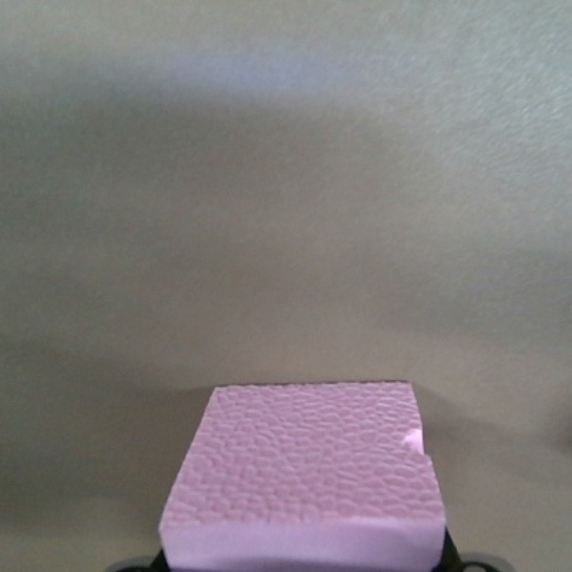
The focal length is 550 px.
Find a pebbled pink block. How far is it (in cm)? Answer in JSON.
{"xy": [302, 527], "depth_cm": 11.4}
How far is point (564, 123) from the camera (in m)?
0.141
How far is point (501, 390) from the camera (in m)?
0.167
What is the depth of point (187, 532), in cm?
11.3
